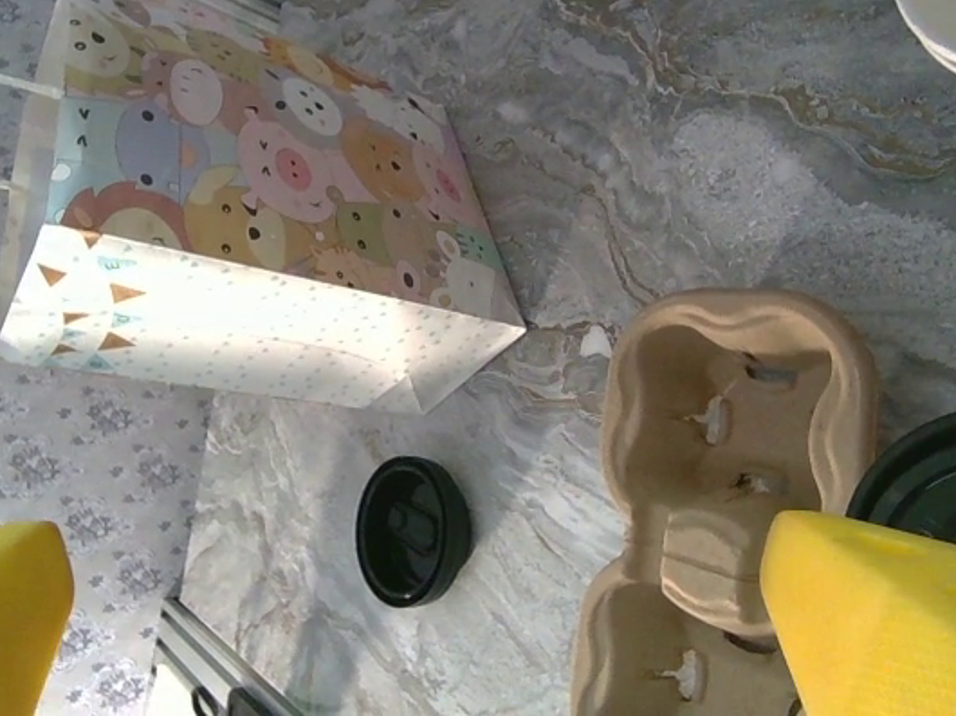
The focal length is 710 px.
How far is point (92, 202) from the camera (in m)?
0.287
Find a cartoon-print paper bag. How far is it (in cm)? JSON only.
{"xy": [240, 219], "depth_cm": 33.0}
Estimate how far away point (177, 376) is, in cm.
38.8
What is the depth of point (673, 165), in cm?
36.9
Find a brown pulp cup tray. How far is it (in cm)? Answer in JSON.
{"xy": [742, 390], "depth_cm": 31.1}
